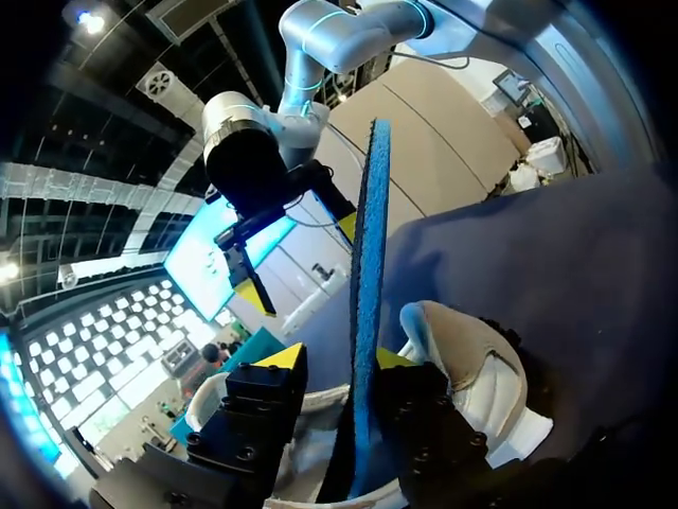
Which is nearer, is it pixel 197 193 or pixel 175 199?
pixel 175 199

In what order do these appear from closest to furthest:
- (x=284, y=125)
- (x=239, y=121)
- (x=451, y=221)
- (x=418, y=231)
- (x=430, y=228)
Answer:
1. (x=239, y=121)
2. (x=284, y=125)
3. (x=451, y=221)
4. (x=430, y=228)
5. (x=418, y=231)

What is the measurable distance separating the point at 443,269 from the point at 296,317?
1.671m

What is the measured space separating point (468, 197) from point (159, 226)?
6.660 metres

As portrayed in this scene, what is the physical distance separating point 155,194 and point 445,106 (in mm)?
5766

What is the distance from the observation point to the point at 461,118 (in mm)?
1884

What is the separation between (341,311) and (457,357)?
617 mm

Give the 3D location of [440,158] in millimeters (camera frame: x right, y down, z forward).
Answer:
(1079, -1061, 2005)

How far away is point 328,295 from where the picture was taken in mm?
1819

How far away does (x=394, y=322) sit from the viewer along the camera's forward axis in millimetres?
355

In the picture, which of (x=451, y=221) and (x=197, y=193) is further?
(x=197, y=193)

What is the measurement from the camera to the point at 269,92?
4.157 meters

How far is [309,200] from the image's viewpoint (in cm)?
215.8

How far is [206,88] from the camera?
2.998m

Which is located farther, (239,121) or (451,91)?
(451,91)

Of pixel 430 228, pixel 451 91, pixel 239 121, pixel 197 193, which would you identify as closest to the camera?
pixel 239 121

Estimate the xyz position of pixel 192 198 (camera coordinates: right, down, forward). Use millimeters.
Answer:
(-4100, -1721, 5213)

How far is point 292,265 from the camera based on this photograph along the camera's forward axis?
2279mm

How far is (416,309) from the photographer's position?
0.091 m

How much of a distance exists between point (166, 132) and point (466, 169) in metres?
5.239

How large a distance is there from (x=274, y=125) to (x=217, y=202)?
1.408 metres

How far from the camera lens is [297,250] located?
7.345 ft

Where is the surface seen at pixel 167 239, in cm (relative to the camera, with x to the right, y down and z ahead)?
(-500.1, -60.8, 522.1)
